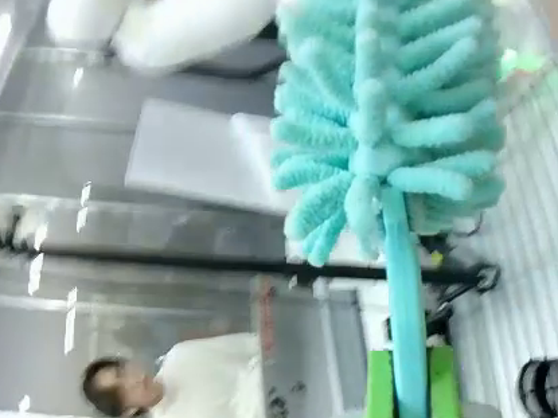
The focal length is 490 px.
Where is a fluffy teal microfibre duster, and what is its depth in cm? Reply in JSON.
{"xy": [387, 105], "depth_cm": 14.6}
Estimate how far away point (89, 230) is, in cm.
245.3
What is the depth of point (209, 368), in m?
1.428
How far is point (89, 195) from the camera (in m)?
2.530
